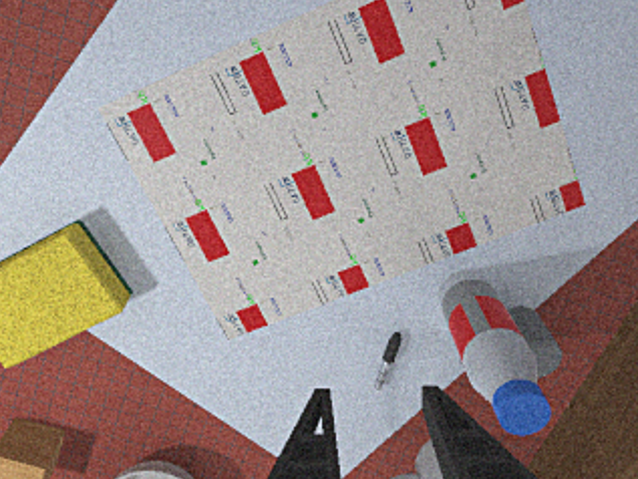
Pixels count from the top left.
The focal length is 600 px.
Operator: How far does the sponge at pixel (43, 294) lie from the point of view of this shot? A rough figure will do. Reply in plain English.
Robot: The sponge at pixel (43, 294) is at a depth of 17 inches.
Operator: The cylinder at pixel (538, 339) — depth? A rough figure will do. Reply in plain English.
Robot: Along the camera's viewing axis, the cylinder at pixel (538, 339) is 18 inches out.
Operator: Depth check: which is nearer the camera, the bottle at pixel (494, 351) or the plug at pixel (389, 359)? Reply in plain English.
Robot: Of the bottle at pixel (494, 351) and the plug at pixel (389, 359), the camera is closer to the bottle.
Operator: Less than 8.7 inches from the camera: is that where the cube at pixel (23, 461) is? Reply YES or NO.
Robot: NO.
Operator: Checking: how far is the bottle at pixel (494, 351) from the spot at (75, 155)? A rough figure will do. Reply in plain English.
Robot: Straight-line distance, the bottle at pixel (494, 351) to the spot at (75, 155): 13 inches.
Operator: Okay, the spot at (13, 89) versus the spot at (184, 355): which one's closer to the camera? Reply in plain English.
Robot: The spot at (13, 89) and the spot at (184, 355) differ in depth, and the closer of them is the spot at (13, 89).
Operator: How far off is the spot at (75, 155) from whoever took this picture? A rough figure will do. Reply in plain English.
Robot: The distance from the camera to the spot at (75, 155) is 17 inches.
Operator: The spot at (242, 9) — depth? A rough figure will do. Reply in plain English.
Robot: Along the camera's viewing axis, the spot at (242, 9) is 15 inches out.
